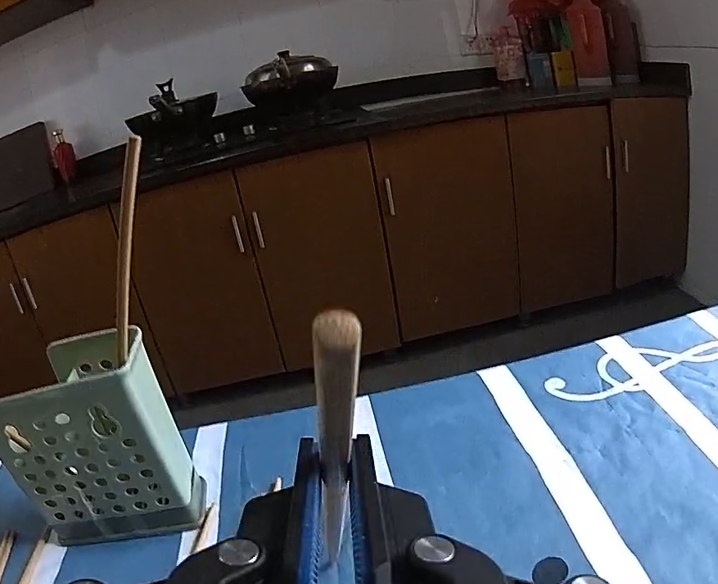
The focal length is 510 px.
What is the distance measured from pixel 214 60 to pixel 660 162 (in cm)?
162.0

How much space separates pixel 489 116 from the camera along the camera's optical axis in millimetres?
1359

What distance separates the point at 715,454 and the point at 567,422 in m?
0.126

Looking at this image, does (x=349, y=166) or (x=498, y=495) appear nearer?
(x=498, y=495)

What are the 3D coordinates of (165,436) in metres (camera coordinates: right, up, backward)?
(-0.128, -0.095, -0.308)

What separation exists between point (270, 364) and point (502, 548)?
52.90 inches

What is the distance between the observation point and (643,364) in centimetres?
41.3

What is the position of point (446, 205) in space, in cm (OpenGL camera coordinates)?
(25.5, 25.3, -144.5)

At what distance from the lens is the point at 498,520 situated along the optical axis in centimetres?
29.3

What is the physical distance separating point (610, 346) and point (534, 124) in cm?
111.4

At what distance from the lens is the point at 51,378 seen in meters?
1.453

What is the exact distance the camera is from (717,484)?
0.268m

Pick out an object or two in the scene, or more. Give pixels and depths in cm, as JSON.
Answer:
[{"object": "green holder", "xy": [92, 441], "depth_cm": 27.8}, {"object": "tabletop", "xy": [706, 491], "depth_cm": 26.7}]

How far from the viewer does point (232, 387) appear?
5.374ft

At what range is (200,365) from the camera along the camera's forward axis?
153.1 cm

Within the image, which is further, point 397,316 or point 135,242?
point 397,316

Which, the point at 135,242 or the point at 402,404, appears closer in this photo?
the point at 402,404

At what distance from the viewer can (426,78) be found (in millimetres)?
1813
